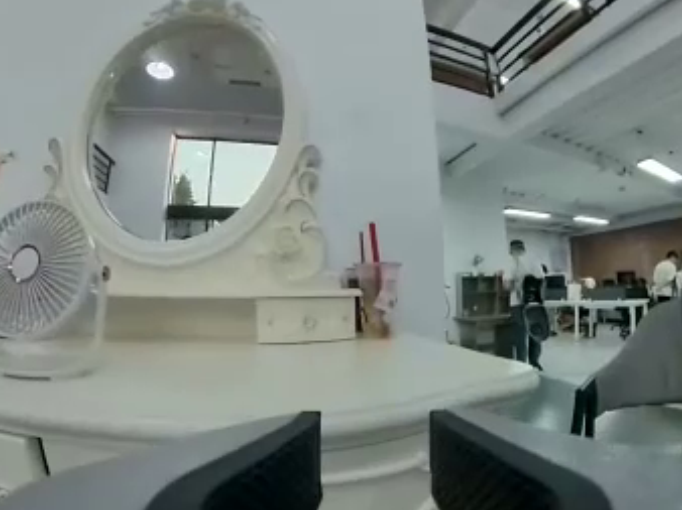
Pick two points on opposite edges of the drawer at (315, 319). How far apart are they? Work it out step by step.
Actual span ≈ 16.7 cm
Endpoints: (257, 321), (353, 318)
Span in pixels = √((353 − 257)² + (321 − 318)²) = 96 px
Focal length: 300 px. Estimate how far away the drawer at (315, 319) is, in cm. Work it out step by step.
Distance from the camera = focal length × actual span / span in pixels = 300 × 16.7 / 96 = 52.2 cm
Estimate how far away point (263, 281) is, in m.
0.59
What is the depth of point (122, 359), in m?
0.33
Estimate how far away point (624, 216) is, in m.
5.27
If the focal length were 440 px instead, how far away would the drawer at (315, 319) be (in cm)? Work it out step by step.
Distance from the camera = focal length × actual span / span in pixels = 440 × 16.7 / 96 = 76.5 cm
